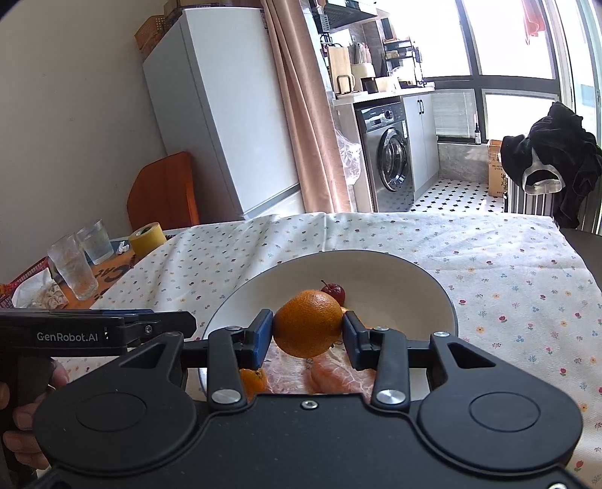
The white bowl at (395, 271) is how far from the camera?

Roughly 24.9 cm.

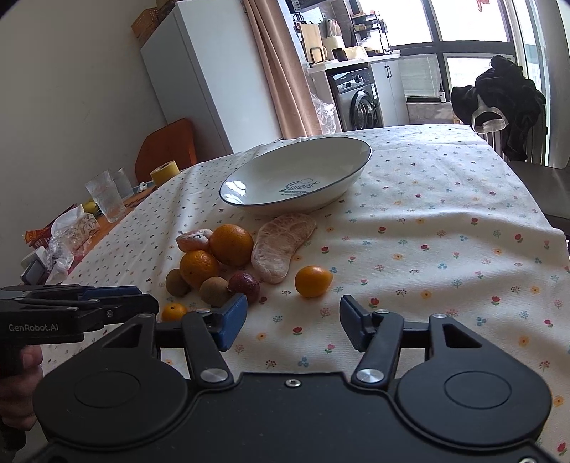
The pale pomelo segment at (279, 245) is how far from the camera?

Roughly 24.0 cm.

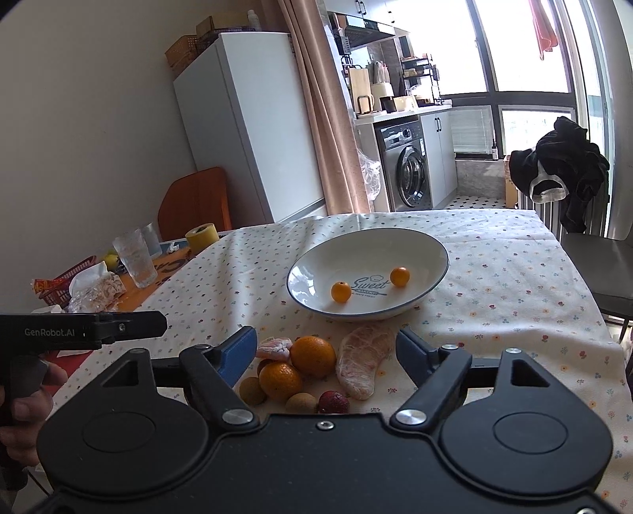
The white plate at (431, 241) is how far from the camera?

Roughly 37.2 cm.

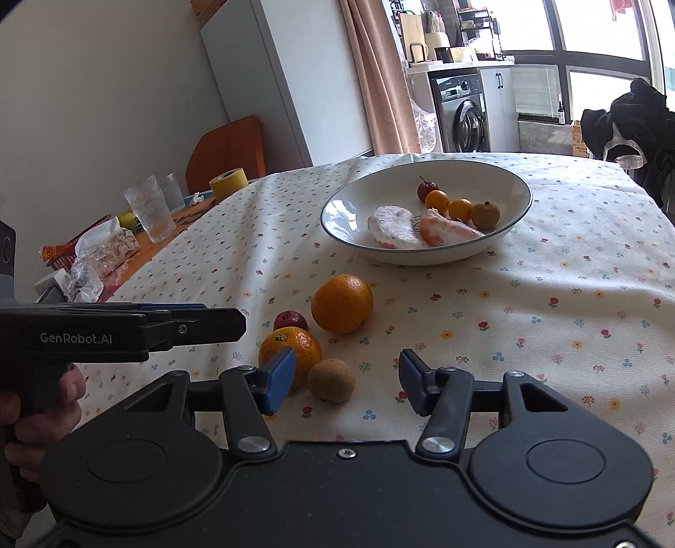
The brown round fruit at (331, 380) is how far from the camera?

Roughly 16.7 cm.

